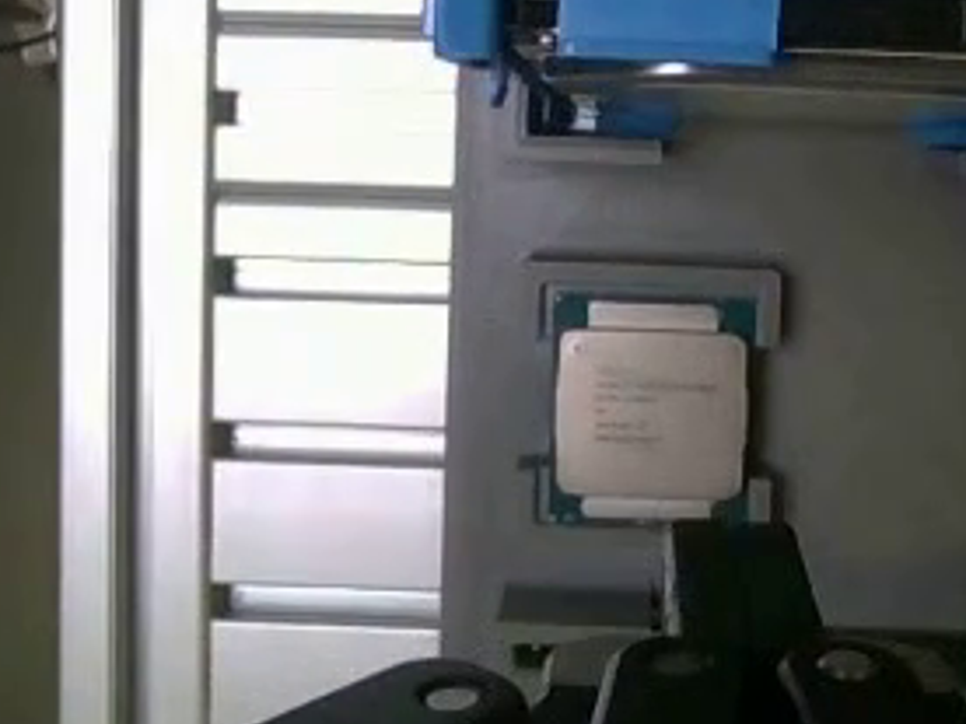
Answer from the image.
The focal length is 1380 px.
<question>Is the cpu too wide to grasp if the fingers open to 9.4 centimeters?
A. No
B. Yes</question>
<answer>A.</answer>
<question>To get the cpu to the horizontal middle of the wrist-camera image, which way does it need to be moved sideways?
A. right
B. left</question>
<answer>B.</answer>
